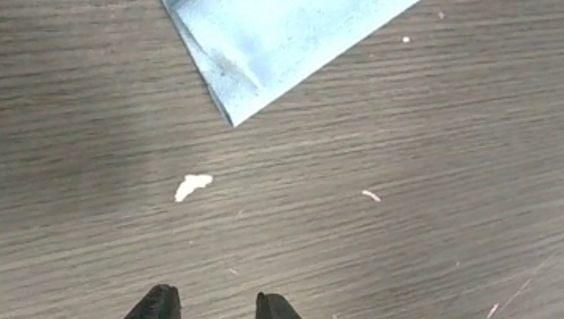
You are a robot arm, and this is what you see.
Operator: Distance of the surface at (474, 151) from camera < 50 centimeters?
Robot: Yes
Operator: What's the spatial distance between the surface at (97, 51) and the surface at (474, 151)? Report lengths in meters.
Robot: approx 0.137 meters
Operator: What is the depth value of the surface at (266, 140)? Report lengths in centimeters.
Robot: Roughly 17.8 centimeters.
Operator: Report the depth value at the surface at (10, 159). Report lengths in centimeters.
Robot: I'd estimate 14.1 centimeters.
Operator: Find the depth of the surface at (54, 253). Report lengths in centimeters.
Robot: The surface at (54, 253) sits about 15.9 centimeters away.
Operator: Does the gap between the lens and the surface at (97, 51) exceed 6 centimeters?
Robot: Yes
